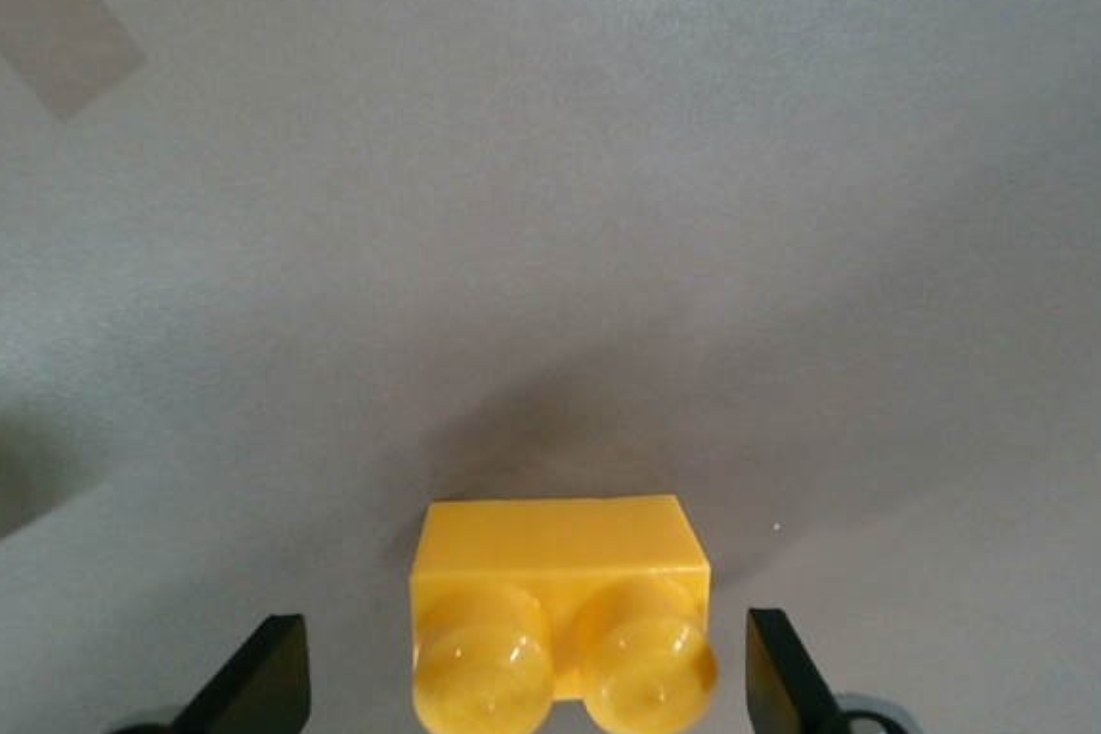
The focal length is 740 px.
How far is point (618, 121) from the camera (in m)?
0.168
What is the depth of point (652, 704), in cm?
13.8
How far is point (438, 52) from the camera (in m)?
0.161
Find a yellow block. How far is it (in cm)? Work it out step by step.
Pixel: (574, 597)
Edge pixels: (414, 628), (706, 616)
Size in pixels = √((706 − 414)² + (628 − 616)²) = 292 px
Real size ≈ 6.0 cm
Distance from the camera = focal length × real size / size in pixels = 740 × 6.0 / 292 = 15.2 cm
